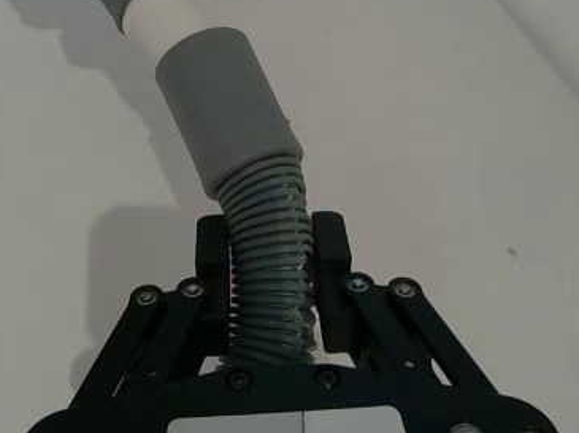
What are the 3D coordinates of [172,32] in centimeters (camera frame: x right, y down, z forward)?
(-3.4, -5.3, 17.5)

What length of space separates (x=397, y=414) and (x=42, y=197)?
22.0 cm

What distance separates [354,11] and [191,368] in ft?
1.098

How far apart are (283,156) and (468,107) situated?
0.281 m

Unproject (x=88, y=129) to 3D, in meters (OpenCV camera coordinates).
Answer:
(-0.103, -0.045, 0.309)

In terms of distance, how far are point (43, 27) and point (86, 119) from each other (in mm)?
64

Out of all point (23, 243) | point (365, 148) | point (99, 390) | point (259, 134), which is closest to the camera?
point (99, 390)

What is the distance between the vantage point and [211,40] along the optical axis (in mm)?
173

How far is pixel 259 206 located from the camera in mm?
165

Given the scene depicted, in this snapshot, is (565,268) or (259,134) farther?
(565,268)

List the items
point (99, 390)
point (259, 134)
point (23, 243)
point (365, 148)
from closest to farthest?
point (99, 390) → point (259, 134) → point (23, 243) → point (365, 148)

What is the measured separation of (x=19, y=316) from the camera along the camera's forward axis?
10.03 inches

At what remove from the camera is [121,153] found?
310mm

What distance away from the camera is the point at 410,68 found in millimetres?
414

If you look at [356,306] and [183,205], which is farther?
[183,205]

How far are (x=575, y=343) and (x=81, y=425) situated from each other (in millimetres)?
308

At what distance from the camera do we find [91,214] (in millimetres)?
289

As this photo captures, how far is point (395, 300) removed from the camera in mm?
152

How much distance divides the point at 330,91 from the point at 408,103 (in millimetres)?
53

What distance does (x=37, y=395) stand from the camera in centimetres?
24.4

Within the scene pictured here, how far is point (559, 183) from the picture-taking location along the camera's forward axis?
0.410 metres

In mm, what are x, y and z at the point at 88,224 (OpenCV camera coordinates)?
(-94, 4, 286)

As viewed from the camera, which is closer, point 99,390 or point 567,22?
point 99,390
